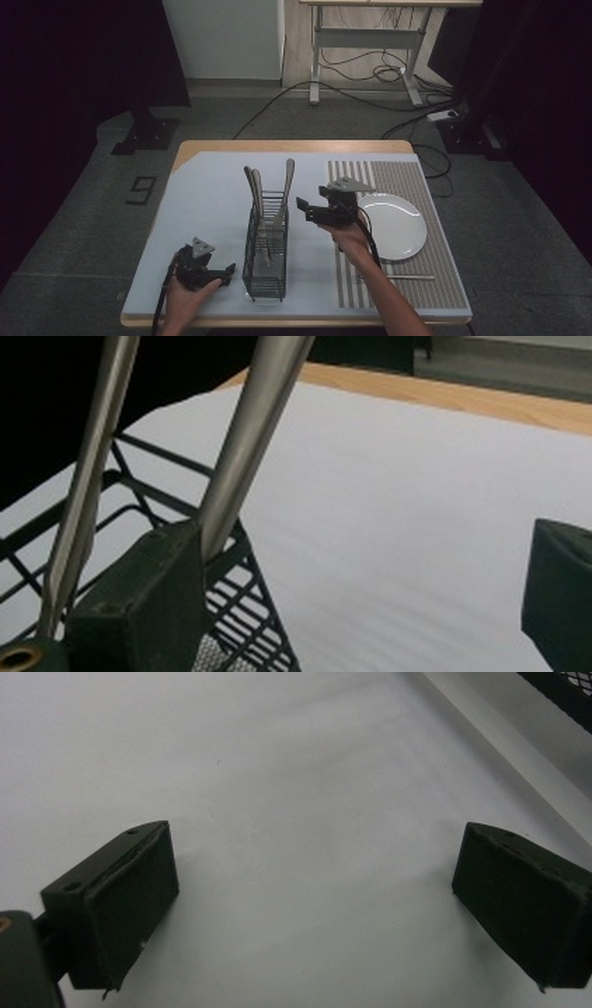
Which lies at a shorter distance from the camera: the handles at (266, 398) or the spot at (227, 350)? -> the handles at (266, 398)
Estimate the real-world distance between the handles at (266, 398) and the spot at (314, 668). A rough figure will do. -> approximately 17 cm
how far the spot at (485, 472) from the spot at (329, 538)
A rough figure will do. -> approximately 12 cm
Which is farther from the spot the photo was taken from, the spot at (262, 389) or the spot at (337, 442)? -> the spot at (337, 442)
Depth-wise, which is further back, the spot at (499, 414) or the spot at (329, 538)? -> the spot at (499, 414)
